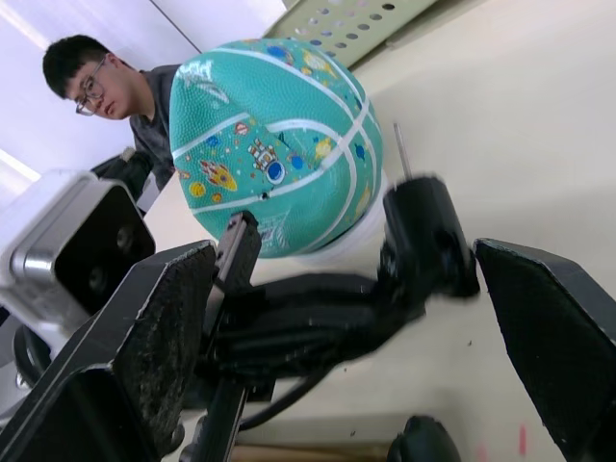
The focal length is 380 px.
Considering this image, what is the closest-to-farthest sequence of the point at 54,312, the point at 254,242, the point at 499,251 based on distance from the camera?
the point at 499,251 → the point at 54,312 → the point at 254,242

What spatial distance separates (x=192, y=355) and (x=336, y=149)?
0.180m

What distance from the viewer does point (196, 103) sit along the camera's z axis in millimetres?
279

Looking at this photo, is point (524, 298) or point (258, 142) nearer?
point (524, 298)

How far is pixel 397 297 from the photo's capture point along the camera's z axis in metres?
0.107

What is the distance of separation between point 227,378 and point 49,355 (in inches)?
2.65

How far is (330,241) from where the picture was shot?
0.950 feet

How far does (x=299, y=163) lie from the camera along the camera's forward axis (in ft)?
0.842

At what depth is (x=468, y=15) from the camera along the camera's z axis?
1.301 feet

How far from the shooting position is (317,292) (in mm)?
131

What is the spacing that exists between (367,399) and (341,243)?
11.7 cm

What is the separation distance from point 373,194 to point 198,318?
21.2cm

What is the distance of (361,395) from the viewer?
213 mm

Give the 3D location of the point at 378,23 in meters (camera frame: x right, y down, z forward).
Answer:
(0.085, -0.250, 0.460)

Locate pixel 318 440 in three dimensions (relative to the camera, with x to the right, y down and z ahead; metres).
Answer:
(0.005, 0.123, 0.213)

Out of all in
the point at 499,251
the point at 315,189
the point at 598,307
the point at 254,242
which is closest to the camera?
the point at 598,307

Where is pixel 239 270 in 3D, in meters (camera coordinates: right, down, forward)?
(-0.031, 0.020, 0.167)

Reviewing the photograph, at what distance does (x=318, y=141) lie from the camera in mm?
238

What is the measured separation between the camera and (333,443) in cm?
20.7

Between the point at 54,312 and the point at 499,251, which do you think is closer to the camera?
the point at 499,251

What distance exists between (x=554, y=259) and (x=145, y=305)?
0.079m

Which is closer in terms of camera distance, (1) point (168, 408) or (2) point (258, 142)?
(1) point (168, 408)
